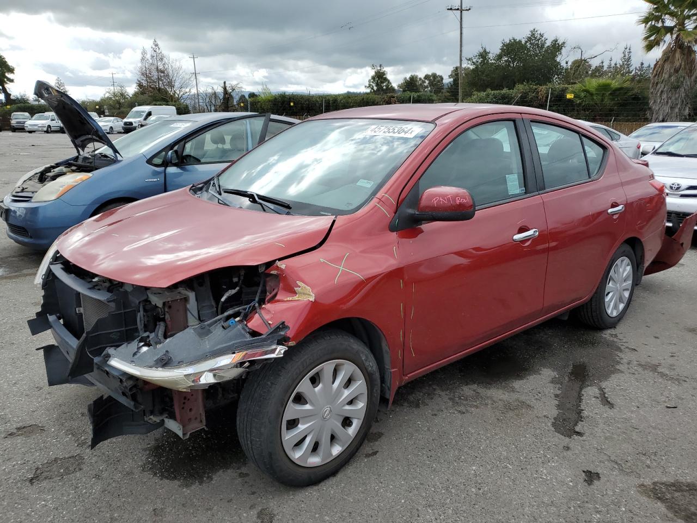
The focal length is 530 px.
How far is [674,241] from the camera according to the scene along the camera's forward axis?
476 cm

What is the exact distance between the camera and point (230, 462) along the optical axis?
260 cm

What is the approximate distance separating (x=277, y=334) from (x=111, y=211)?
185 cm

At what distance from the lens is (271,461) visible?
2.25 metres

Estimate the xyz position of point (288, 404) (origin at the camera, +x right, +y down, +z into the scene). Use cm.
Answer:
(-25, 60, 225)

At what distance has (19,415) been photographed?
9.71ft

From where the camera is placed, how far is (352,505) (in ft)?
7.63

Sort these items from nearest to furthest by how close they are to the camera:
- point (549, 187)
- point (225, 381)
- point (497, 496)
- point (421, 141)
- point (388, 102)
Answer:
1. point (225, 381)
2. point (497, 496)
3. point (421, 141)
4. point (549, 187)
5. point (388, 102)

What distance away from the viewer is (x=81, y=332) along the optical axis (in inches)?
102

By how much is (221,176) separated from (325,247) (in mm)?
1501

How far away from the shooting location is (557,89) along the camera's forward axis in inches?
1066

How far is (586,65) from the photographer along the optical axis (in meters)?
56.9

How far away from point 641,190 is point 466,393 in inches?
86.6

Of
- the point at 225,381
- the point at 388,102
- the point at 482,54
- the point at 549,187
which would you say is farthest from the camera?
the point at 482,54

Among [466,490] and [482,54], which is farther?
[482,54]

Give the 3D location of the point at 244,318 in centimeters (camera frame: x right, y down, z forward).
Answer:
(-43, 24, 220)

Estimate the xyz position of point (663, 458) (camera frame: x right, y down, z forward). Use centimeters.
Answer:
(158, 99, 267)

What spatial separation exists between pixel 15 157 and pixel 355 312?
2047cm

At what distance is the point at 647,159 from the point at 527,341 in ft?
17.4

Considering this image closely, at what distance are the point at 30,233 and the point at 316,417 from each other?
14.4 feet

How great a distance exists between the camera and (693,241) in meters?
7.15

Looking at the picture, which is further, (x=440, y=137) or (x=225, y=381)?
(x=440, y=137)

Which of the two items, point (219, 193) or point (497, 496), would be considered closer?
point (497, 496)
